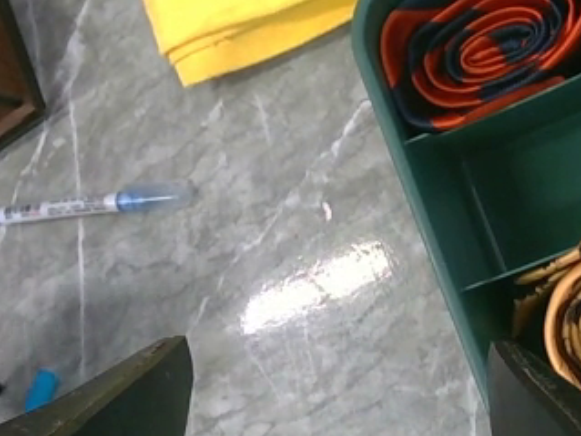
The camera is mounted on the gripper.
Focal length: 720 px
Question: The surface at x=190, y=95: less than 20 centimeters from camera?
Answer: nope

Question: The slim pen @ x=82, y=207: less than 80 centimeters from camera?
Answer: yep

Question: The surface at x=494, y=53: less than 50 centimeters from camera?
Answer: yep

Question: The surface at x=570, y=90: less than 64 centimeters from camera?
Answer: yep

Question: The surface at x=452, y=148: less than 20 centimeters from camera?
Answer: nope

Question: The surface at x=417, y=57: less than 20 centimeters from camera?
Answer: nope

